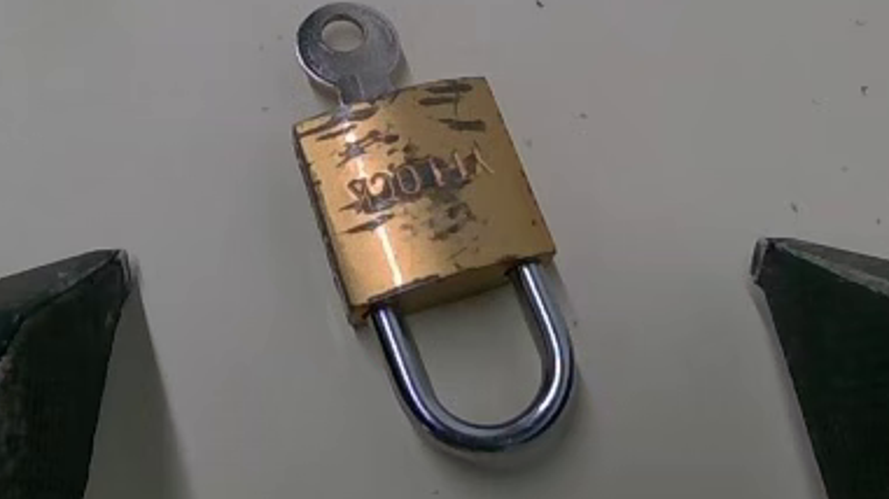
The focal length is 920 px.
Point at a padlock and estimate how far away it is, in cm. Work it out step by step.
Pixel: (423, 201)
Edge pixels: (333, 263), (527, 183)
Size in pixels = √((527 - 333)² + (263 - 183)²) = 210 px
Physical size ≈ 2.3 cm
Depth = focal length · physical size / size in pixels = 920 · 2.3 / 210 = 10.1 cm
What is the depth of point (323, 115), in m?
0.10
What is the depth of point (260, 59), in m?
0.12
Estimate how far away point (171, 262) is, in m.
0.11
